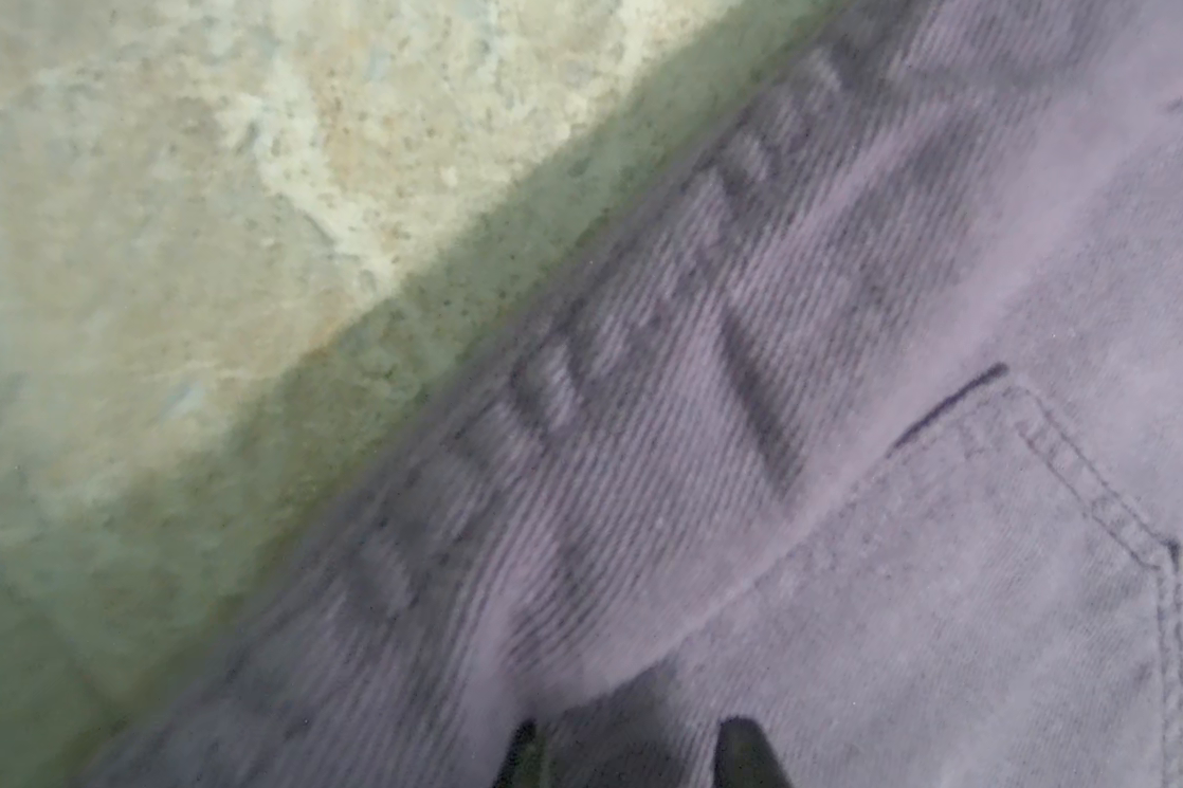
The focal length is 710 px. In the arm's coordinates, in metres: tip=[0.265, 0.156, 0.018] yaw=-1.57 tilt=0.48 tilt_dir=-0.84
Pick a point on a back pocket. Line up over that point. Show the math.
Back pocket: pixel (954, 656)
Where the gripper would land: (623, 723)
Error right in the image ≈ 0.057 m
Error up in the image ≈ -0.003 m
Image right, in the arm's axes = (cos(yaw), sin(yaw)) = (cos(-1.57), sin(-1.57)) = (0.001, -1.000)
Image up, in the arm's axes = (-sin(yaw), cos(yaw)) = (1.000, 0.001)
Move = error right * image right + error up * image up = 0.057 * (0.001, -1.000) + (-0.003) * (1.000, 0.001) = (-0.003, -0.057) m
Target = tip + move = (0.265, 0.156) + (-0.003, -0.057) = (0.262, 0.099) m
Distance to move = sqrt((-0.003)^2 + (-0.057)^2) = 0.057 m
Already lined up (within 0.02 m)? 0.057 >= 0.02, so no
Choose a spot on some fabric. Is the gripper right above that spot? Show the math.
Fabric: pixel (1012, 444)
Where the gripper would land: (623, 723)
Error right in the image ≈ 0.065 m
Error up in the image ≈ 0.031 m
Image right, in the arm's axes = (cos(yaw), sin(yaw)) = (cos(-1.57), sin(-1.57)) = (0.001, -1.000)
Image up, in the arm's axes = (-sin(yaw), cos(yaw)) = (1.000, 0.001)
Move = error right * image right + error up * image up = 0.065 * (0.001, -1.000) + 0.031 * (1.000, 0.001) = (0.031, -0.065) m
Target = tip + move = (0.265, 0.156) + (0.031, -0.065) = (0.296, 0.091) m
Distance to move = sqrt(0.031^2 + (-0.065)^2) = 0.072 m
Lined up (within 0.02 m)? 0.072 >= 0.02, so no
